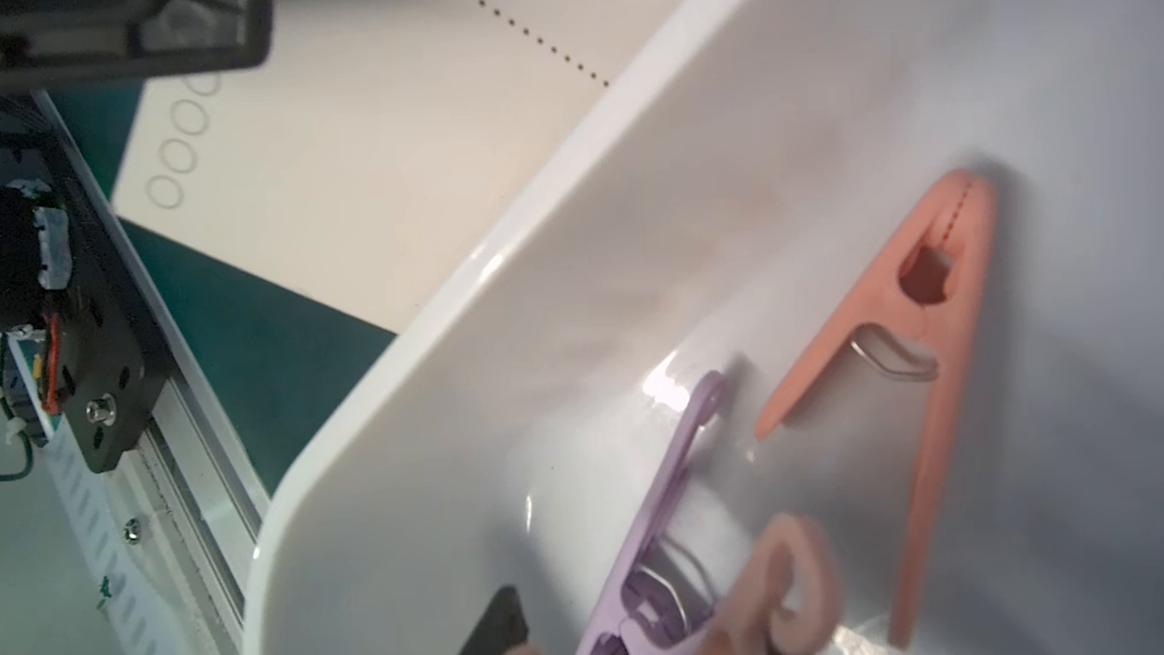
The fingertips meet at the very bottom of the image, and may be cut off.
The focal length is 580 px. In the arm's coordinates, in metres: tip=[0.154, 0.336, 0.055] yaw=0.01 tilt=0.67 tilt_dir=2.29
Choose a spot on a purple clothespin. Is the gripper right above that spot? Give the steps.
Purple clothespin: pixel (646, 623)
Where the gripper would land: (620, 625)
Offset right in the picture ≈ -0.012 m (as if seen from straight overhead; perspective puts the point's pixel right of the landing spot)
Offset up in the picture ≈ -0.019 m
Picture right, in the arm's axes = (cos(yaw), sin(yaw)) = (cos(0.01), sin(0.01)) = (1.000, 0.010)
Picture up, in the arm's axes = (-sin(yaw), cos(yaw)) = (-0.010, 1.000)
Move = offset right × picture right + offset up × picture up = -0.012 × (1.000, 0.010) + (-0.019) × (-0.010, 1.000) = (-0.012, -0.019) m
New position = tip + move = (0.154, 0.336) + (-0.012, -0.019) = (0.142, 0.317) m
Distance to move = √((-0.012)² + (-0.019)²) = 0.022 m
Lined up (within 0.02 m)? 0.022 ≥ 0.02, so no
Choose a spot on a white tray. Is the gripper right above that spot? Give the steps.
White tray: pixel (1123, 11)
Where the gripper would land: (620, 625)
Offset right in the picture ≈ 0.074 m
Offset up in the picture ≈ 0.095 m
Picture right, in the arm's axes = (cos(yaw), sin(yaw)) = (cos(0.01), sin(0.01)) = (1.000, 0.010)
Picture up, in the arm's axes = (-sin(yaw), cos(yaw)) = (-0.010, 1.000)
Move = offset right × picture right + offset up × picture up = 0.074 × (1.000, 0.010) + 0.095 × (-0.010, 1.000) = (0.073, 0.096) m
New position = tip + move = (0.154, 0.336) + (0.073, 0.096) = (0.227, 0.432) m
Distance to move = √(0.073² + 0.096²) = 0.121 m
Lined up (within 0.02 m)? 0.121 ≥ 0.02, so no
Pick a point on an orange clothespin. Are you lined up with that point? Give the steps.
Orange clothespin: pixel (916, 294)
Where the gripper would land: (620, 625)
Offset right in the picture ≈ 0.044 m
Offset up in the picture ≈ 0.052 m
Picture right, in the arm's axes = (cos(yaw), sin(yaw)) = (cos(0.01), sin(0.01)) = (1.000, 0.010)
Picture up, in the arm's axes = (-sin(yaw), cos(yaw)) = (-0.010, 1.000)
Move = offset right × picture right + offset up × picture up = 0.044 × (1.000, 0.010) + 0.052 × (-0.010, 1.000) = (0.043, 0.052) m
New position = tip + move = (0.154, 0.336) + (0.043, 0.052) = (0.197, 0.388) m
Distance to move = √(0.043² + 0.052²) = 0.067 m
Lined up (within 0.02 m)? 0.067 ≥ 0.02, so no
